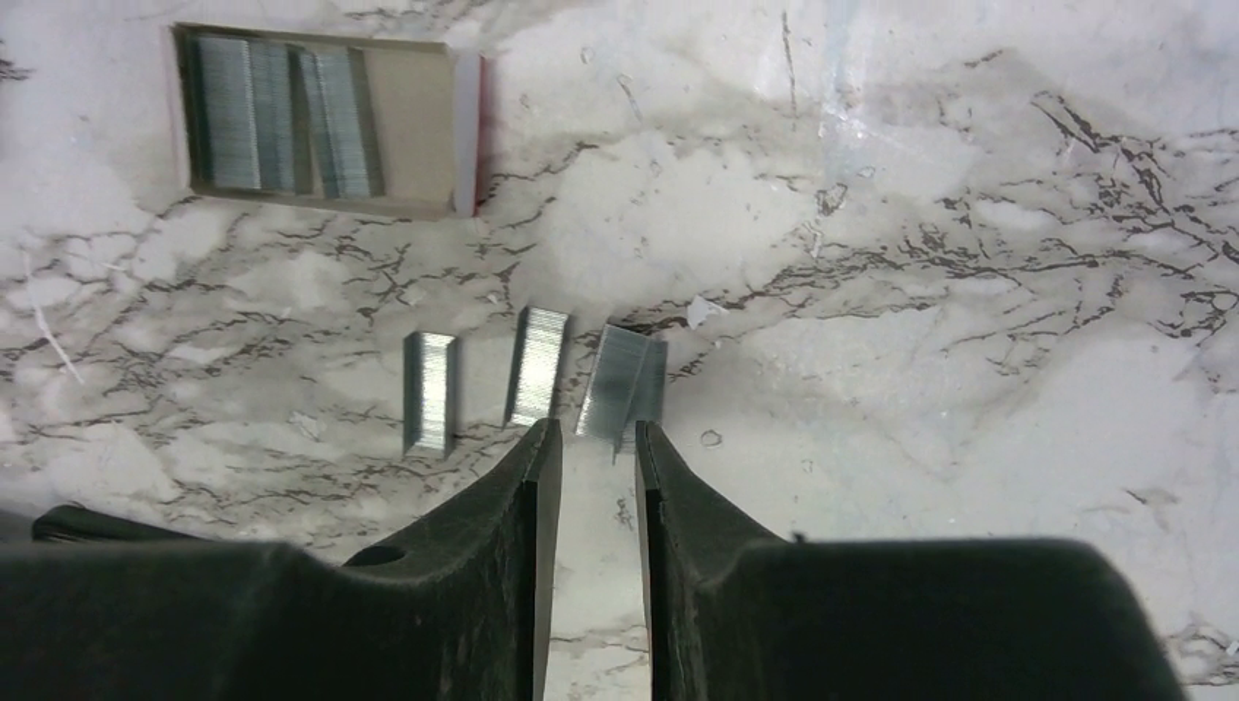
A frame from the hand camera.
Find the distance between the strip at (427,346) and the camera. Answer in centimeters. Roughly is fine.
Approximately 18 cm.
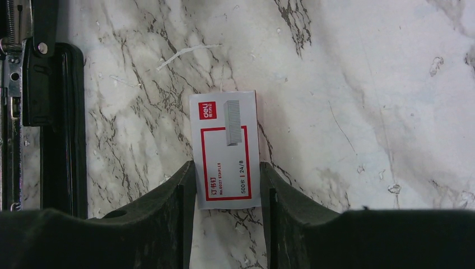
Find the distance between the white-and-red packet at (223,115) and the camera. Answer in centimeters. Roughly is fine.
Approximately 14 cm.
